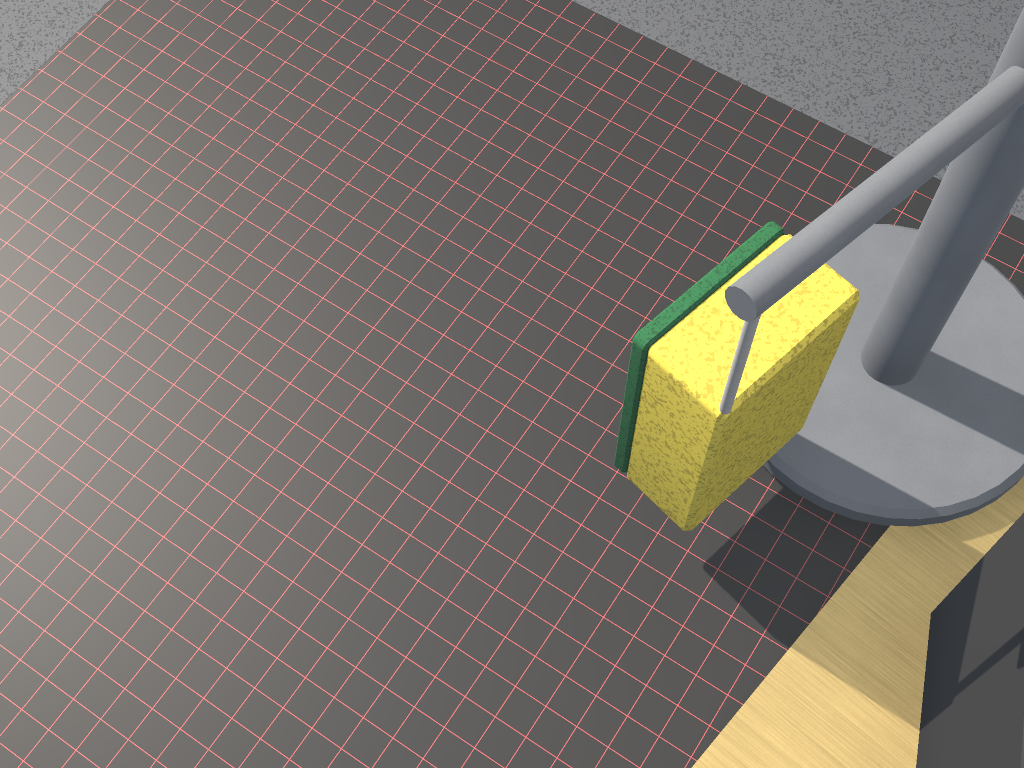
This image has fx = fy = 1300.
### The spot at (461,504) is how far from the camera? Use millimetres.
532

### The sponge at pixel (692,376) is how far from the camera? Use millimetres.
397

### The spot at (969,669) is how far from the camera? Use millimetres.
436

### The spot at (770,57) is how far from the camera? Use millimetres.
1655

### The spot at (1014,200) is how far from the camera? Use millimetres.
423

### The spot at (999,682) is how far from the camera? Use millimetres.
400

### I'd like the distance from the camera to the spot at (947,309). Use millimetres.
483

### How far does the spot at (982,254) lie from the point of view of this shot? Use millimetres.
451

